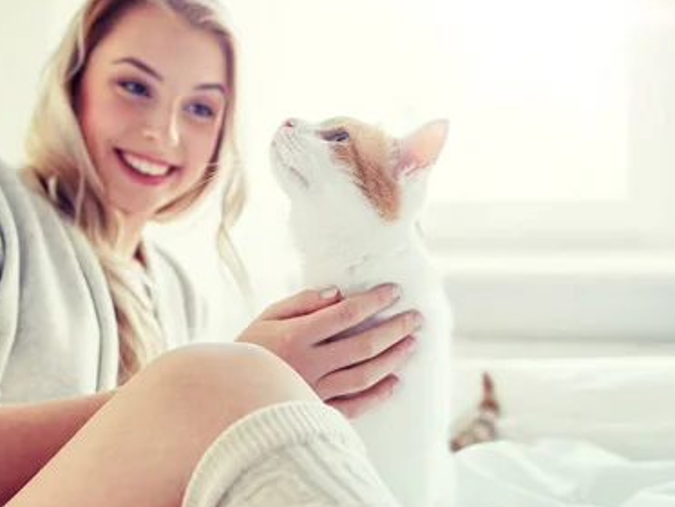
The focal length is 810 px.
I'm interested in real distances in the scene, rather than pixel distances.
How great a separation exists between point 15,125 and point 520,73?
108 cm

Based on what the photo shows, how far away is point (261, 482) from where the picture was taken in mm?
453

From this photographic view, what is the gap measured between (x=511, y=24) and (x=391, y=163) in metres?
0.97

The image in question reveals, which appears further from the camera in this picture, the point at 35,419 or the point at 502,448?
the point at 502,448

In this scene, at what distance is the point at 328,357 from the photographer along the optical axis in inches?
31.3

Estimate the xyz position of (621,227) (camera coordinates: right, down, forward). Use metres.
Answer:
(0.60, -0.06, 1.76)

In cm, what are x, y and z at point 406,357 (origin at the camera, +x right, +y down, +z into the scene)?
(7, 11, 86)

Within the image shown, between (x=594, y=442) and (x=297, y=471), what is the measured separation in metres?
0.82

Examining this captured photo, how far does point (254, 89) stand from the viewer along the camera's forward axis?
148 centimetres

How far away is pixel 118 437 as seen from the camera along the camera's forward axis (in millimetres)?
515

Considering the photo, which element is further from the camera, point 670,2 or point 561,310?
point 670,2

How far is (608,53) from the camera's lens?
1.78 meters

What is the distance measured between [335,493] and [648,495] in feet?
2.13

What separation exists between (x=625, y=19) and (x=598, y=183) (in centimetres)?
35

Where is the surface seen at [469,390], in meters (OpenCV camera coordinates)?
(0.20, 0.21, 1.23)

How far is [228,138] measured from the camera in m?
1.12

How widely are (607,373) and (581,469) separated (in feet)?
0.65

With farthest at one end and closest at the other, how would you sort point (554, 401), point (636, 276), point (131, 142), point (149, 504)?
point (636, 276) → point (554, 401) → point (131, 142) → point (149, 504)

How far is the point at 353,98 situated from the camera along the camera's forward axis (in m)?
1.73

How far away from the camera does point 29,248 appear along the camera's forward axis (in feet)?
2.86

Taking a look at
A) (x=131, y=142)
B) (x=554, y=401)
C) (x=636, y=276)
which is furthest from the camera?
(x=636, y=276)

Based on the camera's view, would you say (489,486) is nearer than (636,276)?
Yes

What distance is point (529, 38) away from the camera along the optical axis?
1763 millimetres
